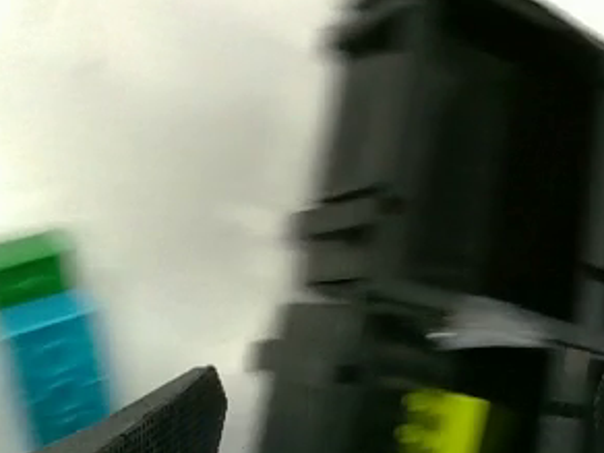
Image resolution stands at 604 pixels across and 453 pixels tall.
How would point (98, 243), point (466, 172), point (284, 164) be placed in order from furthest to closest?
1. point (466, 172)
2. point (284, 164)
3. point (98, 243)

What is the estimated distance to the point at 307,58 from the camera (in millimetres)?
389

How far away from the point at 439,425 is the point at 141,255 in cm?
15.3

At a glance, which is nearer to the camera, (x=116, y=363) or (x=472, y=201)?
(x=116, y=363)

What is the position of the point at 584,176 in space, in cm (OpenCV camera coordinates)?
(13.0, -2.3, 36.3)

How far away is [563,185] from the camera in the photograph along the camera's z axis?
1.228ft

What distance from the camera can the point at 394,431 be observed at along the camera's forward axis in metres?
0.39

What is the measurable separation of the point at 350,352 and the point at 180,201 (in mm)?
108

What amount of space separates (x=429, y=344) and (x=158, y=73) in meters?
0.18

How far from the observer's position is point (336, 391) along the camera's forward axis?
29.6 centimetres

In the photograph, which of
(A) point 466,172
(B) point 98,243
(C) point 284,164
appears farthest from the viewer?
(A) point 466,172

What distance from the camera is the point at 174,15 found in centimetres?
36.3

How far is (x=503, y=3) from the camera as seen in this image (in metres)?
0.38

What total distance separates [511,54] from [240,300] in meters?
0.20

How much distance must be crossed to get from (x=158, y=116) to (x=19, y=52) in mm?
56

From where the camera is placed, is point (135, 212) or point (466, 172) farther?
point (466, 172)

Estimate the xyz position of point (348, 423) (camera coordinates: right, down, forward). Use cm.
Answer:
(1.7, 7.2, 29.5)

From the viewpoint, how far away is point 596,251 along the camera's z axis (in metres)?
0.35

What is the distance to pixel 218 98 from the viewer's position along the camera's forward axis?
370mm

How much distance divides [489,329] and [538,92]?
151 mm

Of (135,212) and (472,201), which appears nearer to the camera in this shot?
(135,212)

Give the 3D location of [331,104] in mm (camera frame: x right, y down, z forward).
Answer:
(15, -58, 393)

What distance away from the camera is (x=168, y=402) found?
12.7 centimetres
